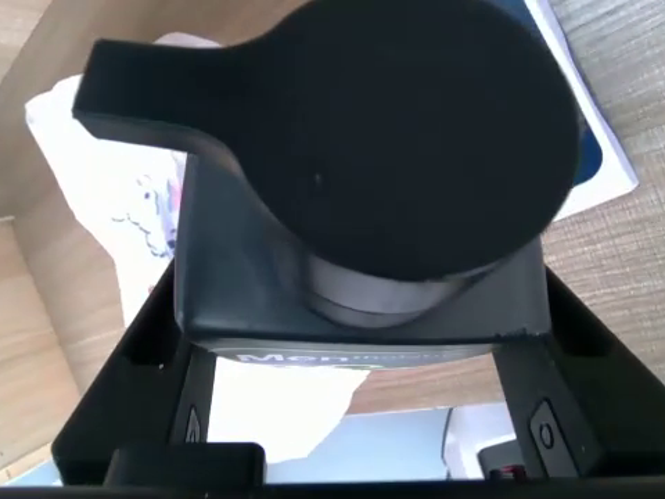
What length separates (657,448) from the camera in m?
0.069

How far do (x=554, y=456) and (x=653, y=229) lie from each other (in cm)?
19.9

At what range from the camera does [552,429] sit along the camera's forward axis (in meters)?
0.082

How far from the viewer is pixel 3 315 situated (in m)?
0.573

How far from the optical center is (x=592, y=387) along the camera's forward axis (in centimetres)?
7.8

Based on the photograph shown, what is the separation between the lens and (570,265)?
0.834 ft

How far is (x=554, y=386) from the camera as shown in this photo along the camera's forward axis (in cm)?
8.1

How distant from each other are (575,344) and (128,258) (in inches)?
15.33

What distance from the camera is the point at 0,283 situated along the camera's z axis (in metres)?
0.579

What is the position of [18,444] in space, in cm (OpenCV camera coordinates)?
(-40.5, 25.1, 55.5)

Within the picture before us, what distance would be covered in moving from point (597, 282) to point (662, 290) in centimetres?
2.8

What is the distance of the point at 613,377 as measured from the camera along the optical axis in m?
0.080

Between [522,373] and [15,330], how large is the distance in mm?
678

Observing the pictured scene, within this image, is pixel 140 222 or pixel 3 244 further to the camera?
pixel 3 244

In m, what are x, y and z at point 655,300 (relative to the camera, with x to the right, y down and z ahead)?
(0.164, 0.026, 0.240)

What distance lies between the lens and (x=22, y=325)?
1.932ft

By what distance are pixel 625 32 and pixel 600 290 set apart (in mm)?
128

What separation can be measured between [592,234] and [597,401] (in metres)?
0.197

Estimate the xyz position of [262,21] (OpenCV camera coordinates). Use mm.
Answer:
(-51, -165, 323)
